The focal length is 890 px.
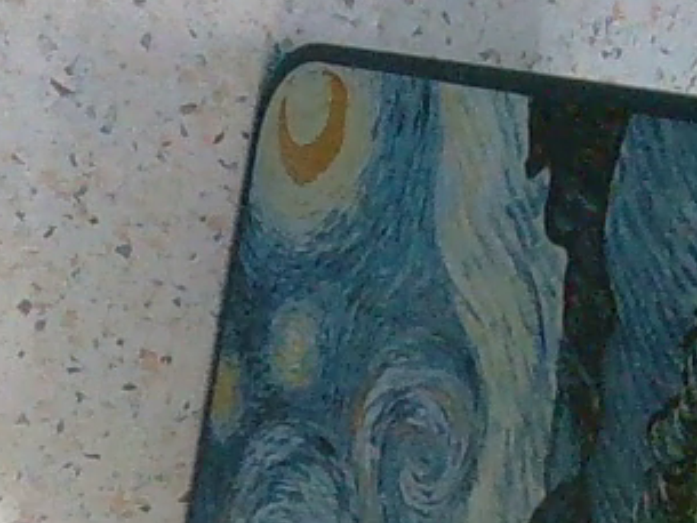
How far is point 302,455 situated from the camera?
0.420 feet

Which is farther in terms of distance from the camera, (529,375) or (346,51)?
(346,51)

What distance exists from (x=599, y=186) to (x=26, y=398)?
0.348ft

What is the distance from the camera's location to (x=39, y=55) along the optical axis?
142 millimetres

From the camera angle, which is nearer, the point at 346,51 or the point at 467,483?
the point at 467,483

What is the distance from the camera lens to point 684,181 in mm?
96

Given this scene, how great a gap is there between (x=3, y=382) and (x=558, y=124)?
103 millimetres

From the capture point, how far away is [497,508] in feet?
0.348

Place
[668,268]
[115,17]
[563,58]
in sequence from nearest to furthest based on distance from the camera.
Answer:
[668,268] < [115,17] < [563,58]

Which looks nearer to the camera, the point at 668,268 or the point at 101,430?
the point at 668,268

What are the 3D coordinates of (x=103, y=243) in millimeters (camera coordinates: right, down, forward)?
(-43, -3, 156)

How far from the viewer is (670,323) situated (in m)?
0.095

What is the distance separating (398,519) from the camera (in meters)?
0.115

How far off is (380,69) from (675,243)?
0.061 metres

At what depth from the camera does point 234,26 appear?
16.0 cm

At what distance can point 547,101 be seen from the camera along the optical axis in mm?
110

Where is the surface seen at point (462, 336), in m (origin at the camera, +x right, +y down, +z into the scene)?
(0.014, 0.010, 0.112)

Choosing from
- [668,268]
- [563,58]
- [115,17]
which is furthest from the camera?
[563,58]

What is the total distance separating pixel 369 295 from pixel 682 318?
0.043m

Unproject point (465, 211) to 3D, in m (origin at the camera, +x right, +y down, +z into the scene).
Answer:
(0.015, -0.006, 0.115)

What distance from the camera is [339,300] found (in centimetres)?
12.7

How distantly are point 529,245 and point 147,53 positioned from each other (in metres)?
0.078
